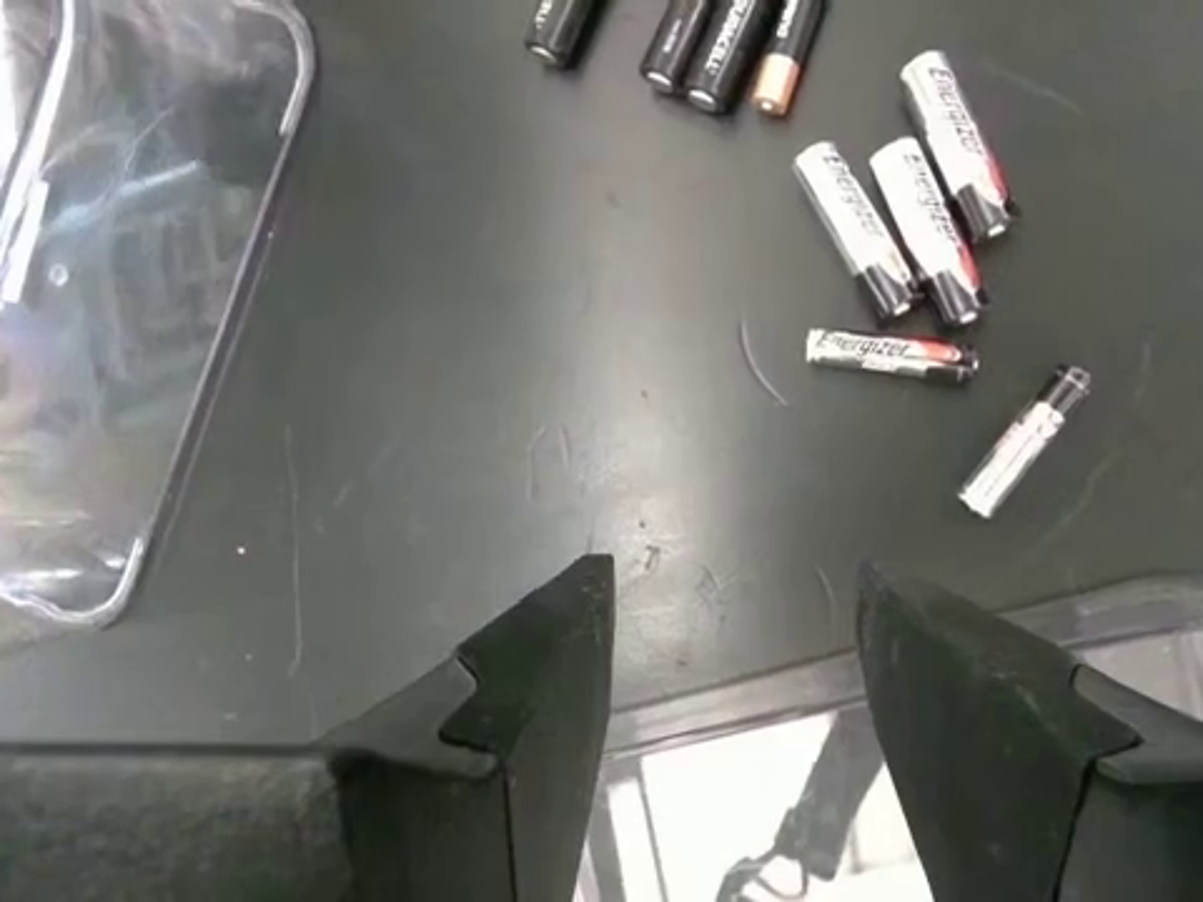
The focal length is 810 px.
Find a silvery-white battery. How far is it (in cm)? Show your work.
Position in the image: (875, 264)
Edges: (809, 149), (904, 312)
Apparent span = √((904 − 809)² + (312 − 149)²) = 189 px
True span ≈ 5.0 cm
Distance from the camera = focal length × true span ÷ apparent span = 810 × 5.0 ÷ 189 = 21.4 cm
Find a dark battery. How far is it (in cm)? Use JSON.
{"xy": [733, 41], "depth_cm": 21.9}
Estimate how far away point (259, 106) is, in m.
0.269
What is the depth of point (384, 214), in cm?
25.7
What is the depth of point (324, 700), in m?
0.256
